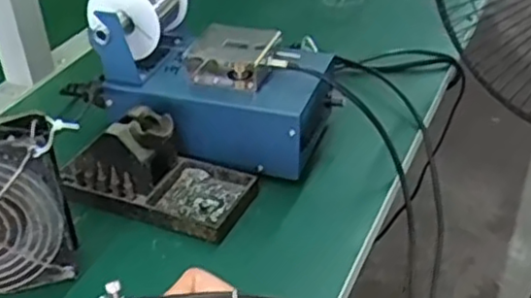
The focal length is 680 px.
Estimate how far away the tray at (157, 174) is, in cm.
54.6
